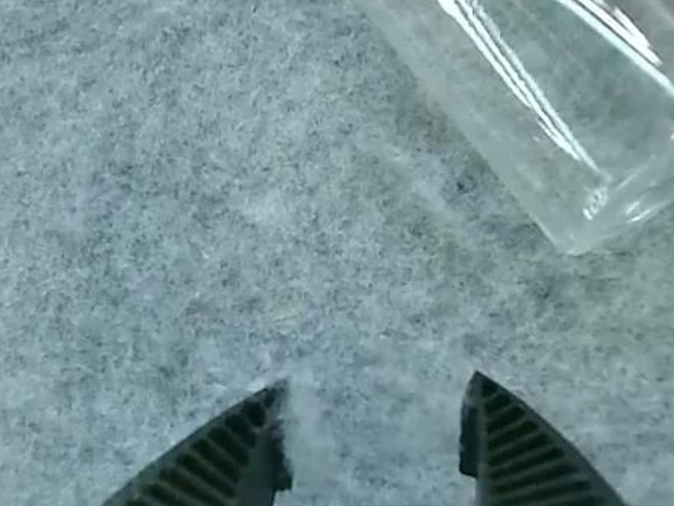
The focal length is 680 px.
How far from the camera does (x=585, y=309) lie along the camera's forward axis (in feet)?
0.45

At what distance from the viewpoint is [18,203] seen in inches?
7.43

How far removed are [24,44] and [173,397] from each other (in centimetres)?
11.3

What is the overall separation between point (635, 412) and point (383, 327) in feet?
0.17

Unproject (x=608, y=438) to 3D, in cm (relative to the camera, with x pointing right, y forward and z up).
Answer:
(5.2, 13.1, -3.6)

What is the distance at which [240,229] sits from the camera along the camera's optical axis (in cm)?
16.5

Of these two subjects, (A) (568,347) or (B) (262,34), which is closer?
(A) (568,347)

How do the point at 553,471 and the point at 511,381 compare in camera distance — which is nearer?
the point at 553,471

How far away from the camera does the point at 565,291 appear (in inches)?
5.47

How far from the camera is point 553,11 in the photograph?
0.496 feet

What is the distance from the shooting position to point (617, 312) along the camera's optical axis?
0.14 metres

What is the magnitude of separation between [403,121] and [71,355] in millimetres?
101

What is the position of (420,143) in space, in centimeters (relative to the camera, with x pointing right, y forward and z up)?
(1.9, 15.5, 2.4)

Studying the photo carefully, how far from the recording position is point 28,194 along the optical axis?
18.8cm

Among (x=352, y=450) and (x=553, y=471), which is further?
(x=352, y=450)

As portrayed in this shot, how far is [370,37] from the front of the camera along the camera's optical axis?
164mm

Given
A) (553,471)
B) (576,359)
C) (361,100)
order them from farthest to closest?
(361,100) → (576,359) → (553,471)

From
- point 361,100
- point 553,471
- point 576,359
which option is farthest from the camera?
point 361,100

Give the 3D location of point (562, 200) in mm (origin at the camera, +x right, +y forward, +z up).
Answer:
(46, 143, 11)

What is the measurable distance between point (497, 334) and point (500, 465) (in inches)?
1.71

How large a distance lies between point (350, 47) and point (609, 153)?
0.208 feet

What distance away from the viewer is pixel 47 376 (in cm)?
17.4

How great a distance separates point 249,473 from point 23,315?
4.08 inches
